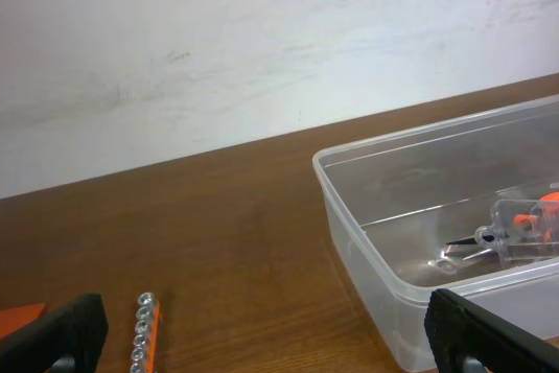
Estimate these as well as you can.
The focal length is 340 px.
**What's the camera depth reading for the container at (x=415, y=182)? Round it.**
0.35 m

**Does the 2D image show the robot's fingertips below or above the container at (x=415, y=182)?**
below

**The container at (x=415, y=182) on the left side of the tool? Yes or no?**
no

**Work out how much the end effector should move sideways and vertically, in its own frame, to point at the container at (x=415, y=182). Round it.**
right: 0.15 m, then down: 0.08 m

